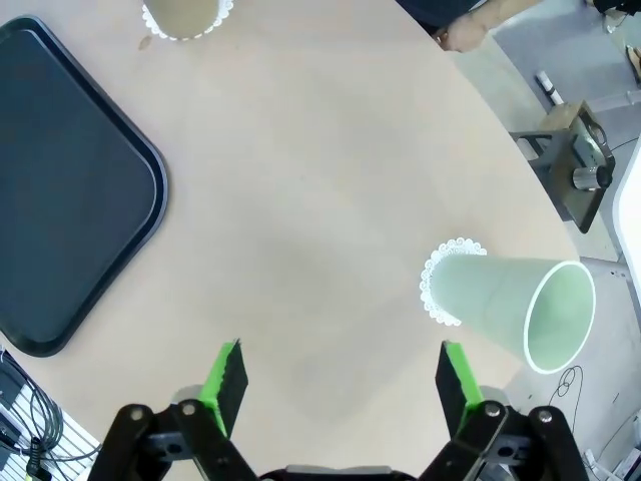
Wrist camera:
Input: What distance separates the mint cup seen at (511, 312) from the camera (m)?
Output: Around 0.233 meters
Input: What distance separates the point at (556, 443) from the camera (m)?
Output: Around 0.071 meters
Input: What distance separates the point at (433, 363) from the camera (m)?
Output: Around 0.382 meters
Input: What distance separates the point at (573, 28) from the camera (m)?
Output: Around 1.371 meters
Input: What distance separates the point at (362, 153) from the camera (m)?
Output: Around 0.341 meters
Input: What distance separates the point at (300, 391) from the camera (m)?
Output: Around 0.354 meters
